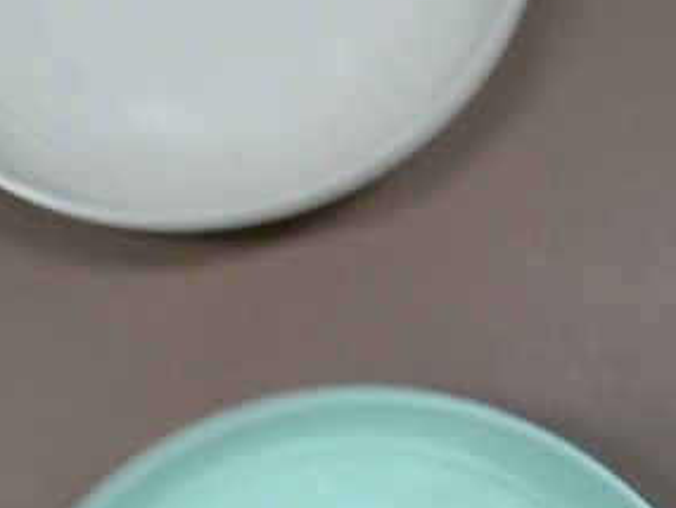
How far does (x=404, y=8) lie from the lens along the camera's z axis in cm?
27.4

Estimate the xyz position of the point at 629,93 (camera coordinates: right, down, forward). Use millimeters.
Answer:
(85, -46, 273)

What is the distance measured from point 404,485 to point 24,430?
105mm

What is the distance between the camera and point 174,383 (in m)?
0.25

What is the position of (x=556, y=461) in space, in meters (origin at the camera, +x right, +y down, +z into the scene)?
(0.054, 0.051, 0.223)

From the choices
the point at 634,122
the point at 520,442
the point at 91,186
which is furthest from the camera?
the point at 634,122

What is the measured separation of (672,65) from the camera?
0.28m

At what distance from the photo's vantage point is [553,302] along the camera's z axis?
25.7cm

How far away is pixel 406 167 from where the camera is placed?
0.878 ft

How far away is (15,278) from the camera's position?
26.0 centimetres

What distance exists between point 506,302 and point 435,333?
22mm

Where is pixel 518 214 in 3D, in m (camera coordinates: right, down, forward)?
(0.051, -0.011, 0.264)

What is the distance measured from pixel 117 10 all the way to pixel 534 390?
6.35 inches

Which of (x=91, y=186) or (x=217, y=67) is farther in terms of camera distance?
(x=217, y=67)

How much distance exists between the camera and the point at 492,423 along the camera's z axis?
0.22 m

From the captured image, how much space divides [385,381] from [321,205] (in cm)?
5.3

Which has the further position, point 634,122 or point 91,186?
point 634,122

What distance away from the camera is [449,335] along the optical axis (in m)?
0.26

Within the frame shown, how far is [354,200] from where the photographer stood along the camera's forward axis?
265mm

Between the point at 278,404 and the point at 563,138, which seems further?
the point at 563,138

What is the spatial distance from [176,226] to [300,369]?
5.1 centimetres

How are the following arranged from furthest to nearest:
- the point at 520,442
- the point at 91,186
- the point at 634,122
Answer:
1. the point at 634,122
2. the point at 91,186
3. the point at 520,442

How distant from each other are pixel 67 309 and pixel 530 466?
0.437ft
